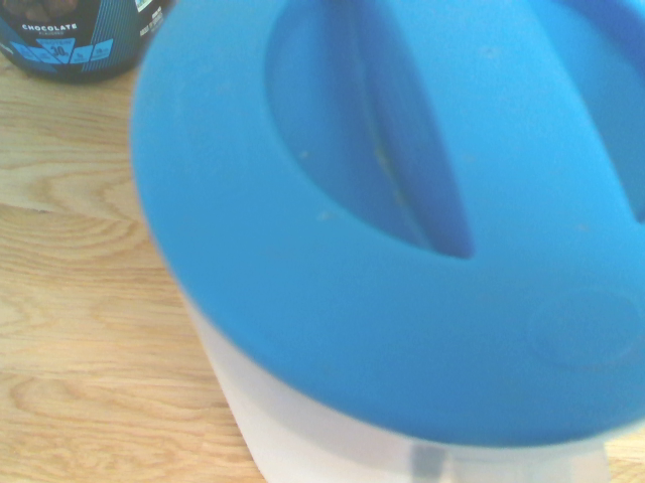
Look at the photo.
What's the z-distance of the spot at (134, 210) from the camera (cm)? 38.9 cm
